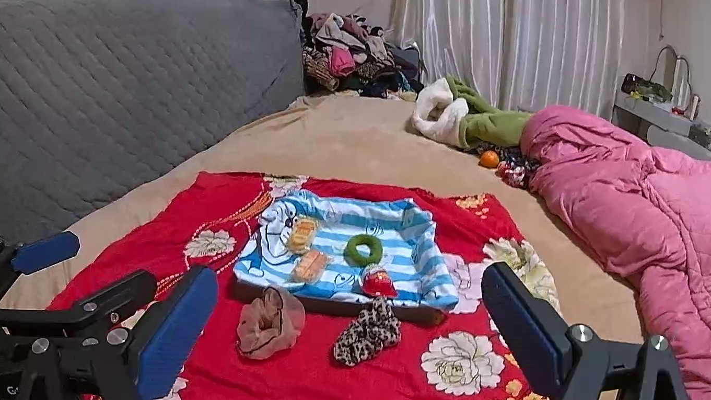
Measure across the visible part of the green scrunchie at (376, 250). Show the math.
Physical size ≈ 6.7 cm
Edges: (344, 250), (382, 250)
Size in the image = 382 - 344 = 38 px
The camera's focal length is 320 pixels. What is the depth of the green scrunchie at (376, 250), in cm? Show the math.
Distance from the camera = focal length * physical size / size in the image = 320 * 6.7 / 38 = 56.4 cm
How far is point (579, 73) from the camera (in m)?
2.287
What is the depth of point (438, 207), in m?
0.690
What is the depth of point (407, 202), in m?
0.626
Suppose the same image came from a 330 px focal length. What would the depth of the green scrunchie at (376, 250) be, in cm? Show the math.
Distance from the camera = focal length * physical size / size in the image = 330 * 6.7 / 38 = 58.2 cm
